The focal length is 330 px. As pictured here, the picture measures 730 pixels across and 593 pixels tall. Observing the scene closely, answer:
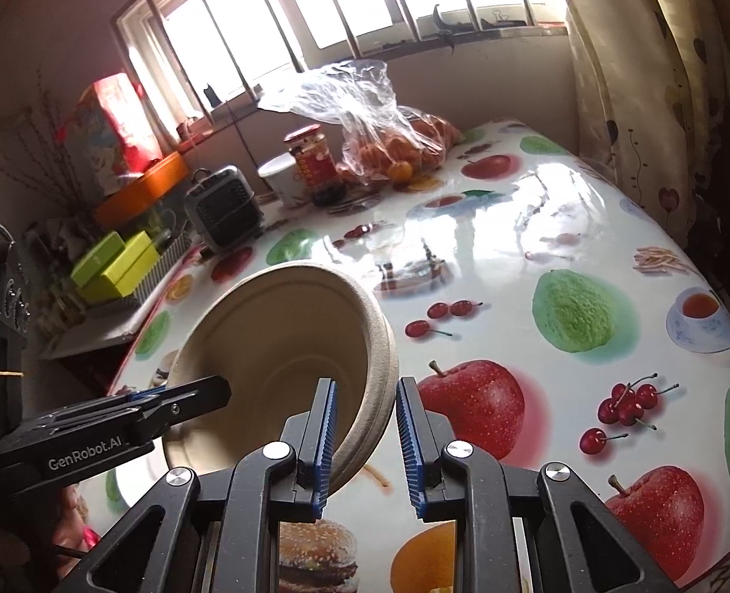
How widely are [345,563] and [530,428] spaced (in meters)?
0.145

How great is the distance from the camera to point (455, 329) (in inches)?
10.16

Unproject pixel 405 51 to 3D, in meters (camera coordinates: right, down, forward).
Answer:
(0.089, -0.538, 0.561)

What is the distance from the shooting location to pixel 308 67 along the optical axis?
2.162 ft

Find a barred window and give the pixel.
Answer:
[310, 14]

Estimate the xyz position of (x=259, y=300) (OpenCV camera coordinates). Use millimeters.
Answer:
(-62, 2, 186)

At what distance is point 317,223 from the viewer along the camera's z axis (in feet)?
1.629

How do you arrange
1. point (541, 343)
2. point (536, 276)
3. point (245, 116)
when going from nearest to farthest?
1. point (541, 343)
2. point (536, 276)
3. point (245, 116)

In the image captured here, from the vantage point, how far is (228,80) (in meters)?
0.649

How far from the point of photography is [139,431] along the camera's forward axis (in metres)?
0.097

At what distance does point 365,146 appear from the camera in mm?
502

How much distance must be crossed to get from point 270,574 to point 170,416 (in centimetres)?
11.3

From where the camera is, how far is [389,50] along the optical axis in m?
0.568

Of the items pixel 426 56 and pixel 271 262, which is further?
pixel 426 56

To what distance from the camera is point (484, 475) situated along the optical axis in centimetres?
6.6

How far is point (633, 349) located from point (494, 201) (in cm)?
25.8

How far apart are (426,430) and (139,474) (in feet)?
1.020

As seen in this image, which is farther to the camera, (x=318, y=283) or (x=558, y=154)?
(x=558, y=154)
